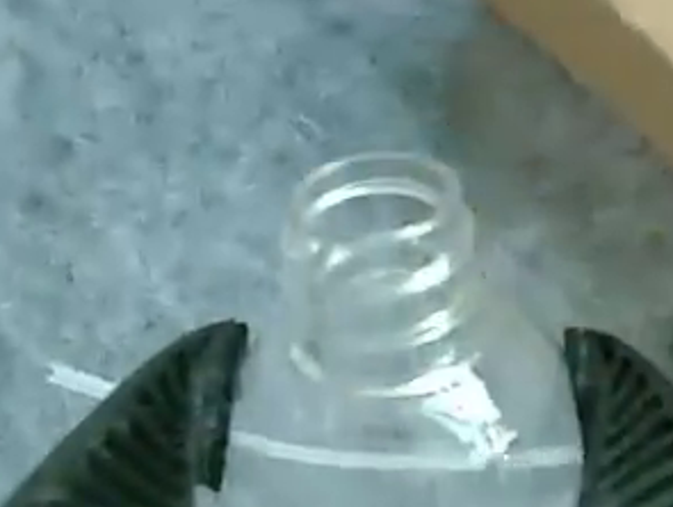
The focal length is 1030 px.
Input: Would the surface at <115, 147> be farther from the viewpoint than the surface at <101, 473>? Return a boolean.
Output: true
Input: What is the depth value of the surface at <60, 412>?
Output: Looks like 188 millimeters.
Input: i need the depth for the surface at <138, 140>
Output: Looks like 193 millimeters.
